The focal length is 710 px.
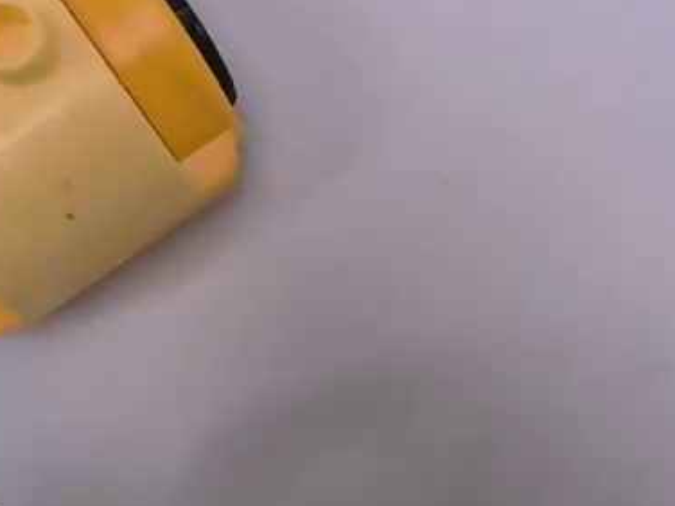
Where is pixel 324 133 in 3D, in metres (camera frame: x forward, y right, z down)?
(0.131, -0.002, -0.022)

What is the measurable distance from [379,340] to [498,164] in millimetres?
40

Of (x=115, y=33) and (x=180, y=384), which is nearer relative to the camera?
(x=115, y=33)

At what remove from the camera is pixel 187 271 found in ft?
0.415

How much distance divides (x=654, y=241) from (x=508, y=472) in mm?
52

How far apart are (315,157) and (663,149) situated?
67mm

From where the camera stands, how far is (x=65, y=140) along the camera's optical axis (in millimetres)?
91

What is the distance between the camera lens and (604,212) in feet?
0.437

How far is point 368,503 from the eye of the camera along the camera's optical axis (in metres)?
0.125

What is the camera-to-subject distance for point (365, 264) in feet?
0.423

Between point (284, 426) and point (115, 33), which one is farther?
point (284, 426)

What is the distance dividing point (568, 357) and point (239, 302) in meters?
0.062

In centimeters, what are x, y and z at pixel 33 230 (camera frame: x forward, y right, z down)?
(9.5, -4.1, -0.3)

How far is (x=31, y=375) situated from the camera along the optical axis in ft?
0.403

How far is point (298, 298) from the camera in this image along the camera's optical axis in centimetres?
12.8

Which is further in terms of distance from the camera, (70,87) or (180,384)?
(180,384)

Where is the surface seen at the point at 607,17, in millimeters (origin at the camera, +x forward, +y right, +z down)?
(137, 52, -45)

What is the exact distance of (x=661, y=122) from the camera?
0.136 metres

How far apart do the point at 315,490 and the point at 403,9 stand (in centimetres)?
9.0

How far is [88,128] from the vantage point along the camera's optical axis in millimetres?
91

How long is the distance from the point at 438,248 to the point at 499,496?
0.047 m
